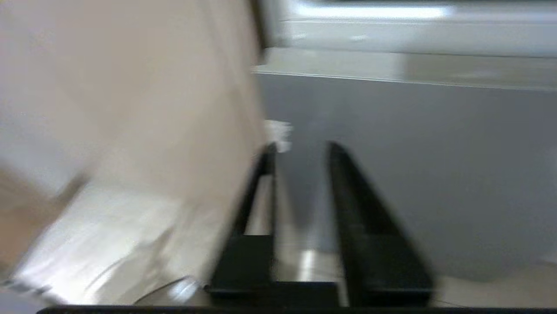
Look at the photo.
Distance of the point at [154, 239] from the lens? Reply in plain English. The point at [154, 239] is at a depth of 103.7 centimetres.
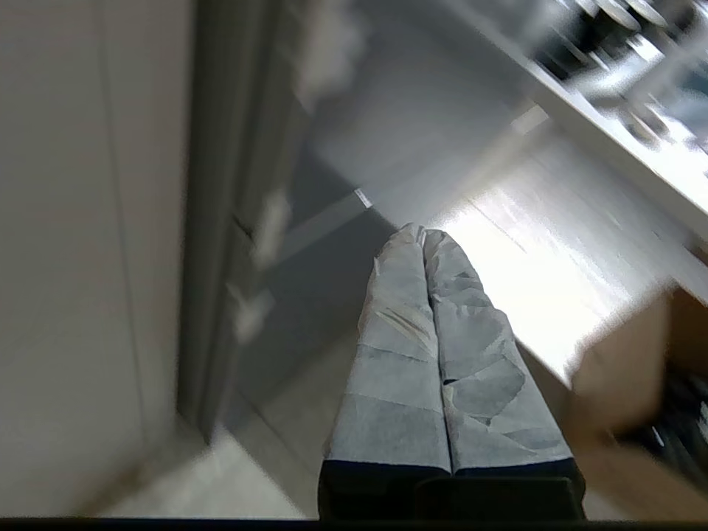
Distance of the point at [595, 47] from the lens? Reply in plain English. The point at [595, 47] is at a depth of 88.4 centimetres.
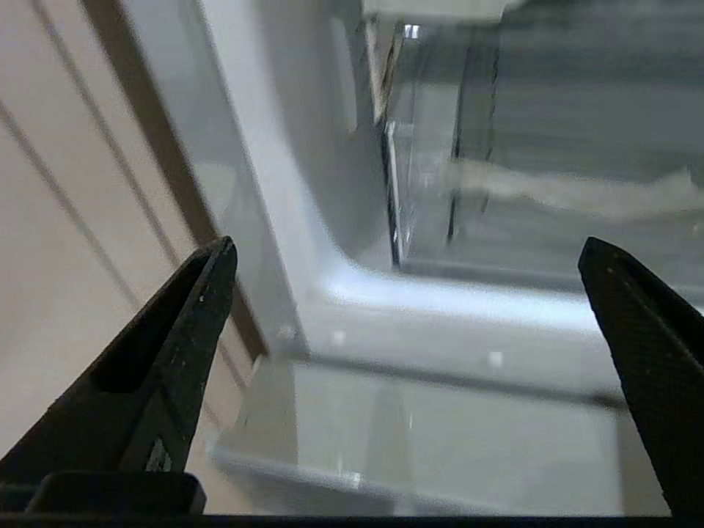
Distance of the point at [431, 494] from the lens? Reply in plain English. The point at [431, 494] is at a depth of 19.7 centimetres.
